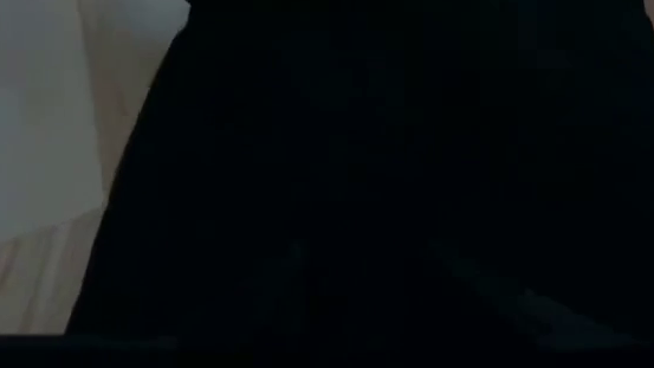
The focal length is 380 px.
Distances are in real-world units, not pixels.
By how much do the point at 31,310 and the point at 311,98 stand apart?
0.12 metres

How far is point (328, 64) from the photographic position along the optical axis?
0.533ft

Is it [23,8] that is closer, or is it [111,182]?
[111,182]

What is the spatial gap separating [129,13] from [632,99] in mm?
237

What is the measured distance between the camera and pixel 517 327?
0.214ft

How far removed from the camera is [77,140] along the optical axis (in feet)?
0.53

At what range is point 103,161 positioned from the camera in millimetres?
156

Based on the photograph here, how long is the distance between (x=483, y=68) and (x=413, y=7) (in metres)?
0.04

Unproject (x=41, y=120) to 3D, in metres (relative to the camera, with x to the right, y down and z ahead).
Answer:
(-0.125, -0.028, 0.169)

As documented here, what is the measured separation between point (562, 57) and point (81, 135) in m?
0.21

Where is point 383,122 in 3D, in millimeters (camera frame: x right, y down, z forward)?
(22, -24, 149)

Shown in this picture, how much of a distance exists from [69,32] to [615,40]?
0.850 feet

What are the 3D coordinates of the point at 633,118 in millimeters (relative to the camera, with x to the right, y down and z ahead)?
(118, -25, 146)

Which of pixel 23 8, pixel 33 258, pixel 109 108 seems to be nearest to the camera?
pixel 33 258

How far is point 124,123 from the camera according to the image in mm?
165

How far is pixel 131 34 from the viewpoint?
19.3cm

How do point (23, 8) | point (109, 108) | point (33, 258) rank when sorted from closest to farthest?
point (33, 258), point (109, 108), point (23, 8)

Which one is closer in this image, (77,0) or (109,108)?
(109,108)

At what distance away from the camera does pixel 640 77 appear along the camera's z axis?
0.15 metres

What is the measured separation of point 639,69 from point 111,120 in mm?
224

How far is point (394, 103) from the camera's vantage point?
0.15 m

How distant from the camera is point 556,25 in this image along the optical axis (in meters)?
0.17
